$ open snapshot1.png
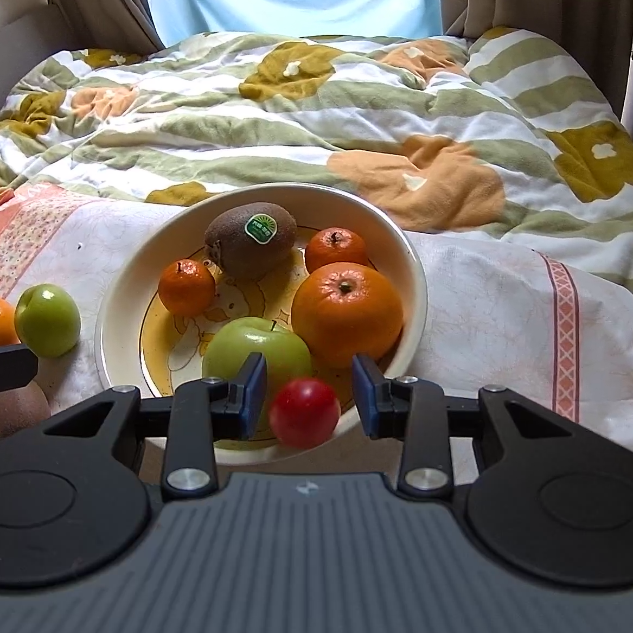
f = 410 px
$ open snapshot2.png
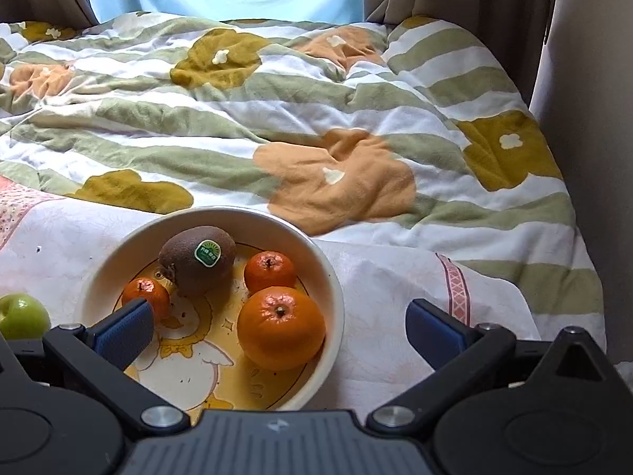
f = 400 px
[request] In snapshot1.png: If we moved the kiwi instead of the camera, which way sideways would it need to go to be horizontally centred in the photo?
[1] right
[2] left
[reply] [1]
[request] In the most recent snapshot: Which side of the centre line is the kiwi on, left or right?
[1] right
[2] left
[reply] [2]
